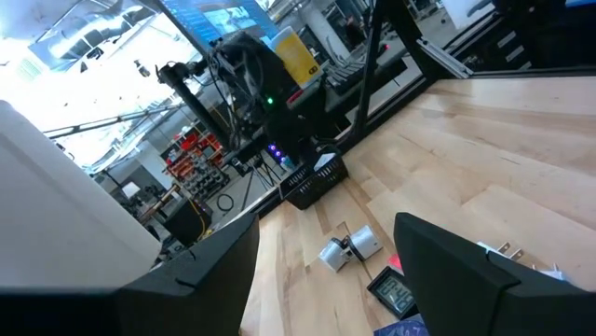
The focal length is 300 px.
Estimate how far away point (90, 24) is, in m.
3.332
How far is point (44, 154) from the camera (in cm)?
32.3
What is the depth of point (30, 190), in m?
0.294
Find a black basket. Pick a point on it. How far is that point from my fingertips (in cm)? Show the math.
Where the fingertips would meet: at (328, 223), depth ≈ 11.0 cm
Black basket: at (307, 185), depth ≈ 61.7 cm
Forward = object depth − fingertip depth = 61.7 − 11.0 = 50.7 cm
Right of the fingertips ≈ 0.5 cm
Down from the fingertips ≈ 1.0 cm
Distance = √(forward² + right² + down²) = √(50.7² + 0.5² + 1.0²) = 50.7 cm
